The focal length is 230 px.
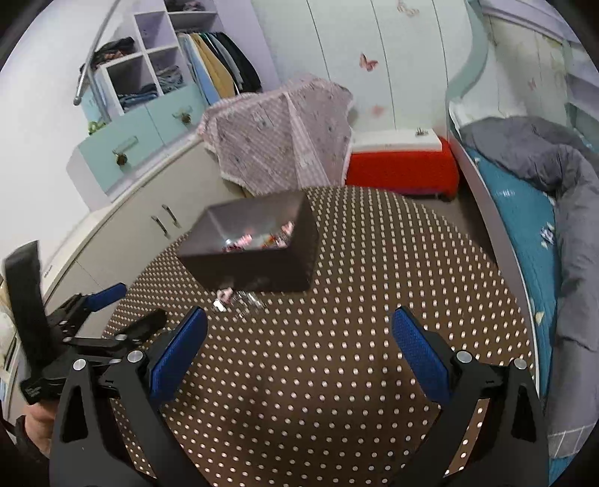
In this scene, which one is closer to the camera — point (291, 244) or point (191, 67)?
point (291, 244)

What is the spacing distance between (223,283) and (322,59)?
60.37 inches

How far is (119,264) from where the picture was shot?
2.079 ft

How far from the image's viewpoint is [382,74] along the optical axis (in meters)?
1.096

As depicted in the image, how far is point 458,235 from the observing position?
0.221 m

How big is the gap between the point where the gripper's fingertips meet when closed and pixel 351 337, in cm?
8.3

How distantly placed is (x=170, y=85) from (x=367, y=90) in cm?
117.7

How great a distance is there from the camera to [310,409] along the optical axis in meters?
0.147

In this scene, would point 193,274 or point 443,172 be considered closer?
point 193,274

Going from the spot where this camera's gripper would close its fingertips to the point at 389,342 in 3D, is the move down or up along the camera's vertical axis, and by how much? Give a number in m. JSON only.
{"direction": "down", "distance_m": 0.045}

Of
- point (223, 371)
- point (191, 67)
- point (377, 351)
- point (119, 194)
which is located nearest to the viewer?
point (377, 351)

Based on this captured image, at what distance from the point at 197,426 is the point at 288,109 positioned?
0.961 m

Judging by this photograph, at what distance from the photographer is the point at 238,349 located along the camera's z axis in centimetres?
20.4

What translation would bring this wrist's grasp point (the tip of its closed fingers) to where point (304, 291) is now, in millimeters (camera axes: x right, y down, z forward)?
(6, 11, 104)

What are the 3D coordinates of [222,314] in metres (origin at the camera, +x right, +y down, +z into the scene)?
(-0.085, 0.078, 0.241)

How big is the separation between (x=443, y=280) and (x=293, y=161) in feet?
2.847

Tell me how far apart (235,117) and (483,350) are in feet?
3.619

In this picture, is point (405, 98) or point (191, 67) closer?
point (191, 67)

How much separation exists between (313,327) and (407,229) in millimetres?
157

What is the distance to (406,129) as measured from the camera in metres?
1.280

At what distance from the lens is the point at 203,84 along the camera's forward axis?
0.939 metres

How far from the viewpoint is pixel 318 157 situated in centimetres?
91.0

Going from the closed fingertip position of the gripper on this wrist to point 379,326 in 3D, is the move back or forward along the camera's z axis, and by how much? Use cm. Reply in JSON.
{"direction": "forward", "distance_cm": 5.4}

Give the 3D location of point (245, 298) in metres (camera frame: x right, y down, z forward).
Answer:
(-0.059, 0.060, 0.249)

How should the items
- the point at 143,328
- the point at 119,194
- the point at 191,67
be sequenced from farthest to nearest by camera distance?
the point at 191,67 → the point at 119,194 → the point at 143,328

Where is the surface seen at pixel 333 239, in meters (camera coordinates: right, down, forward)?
(0.041, -0.006, 0.275)

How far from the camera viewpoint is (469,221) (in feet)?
3.508
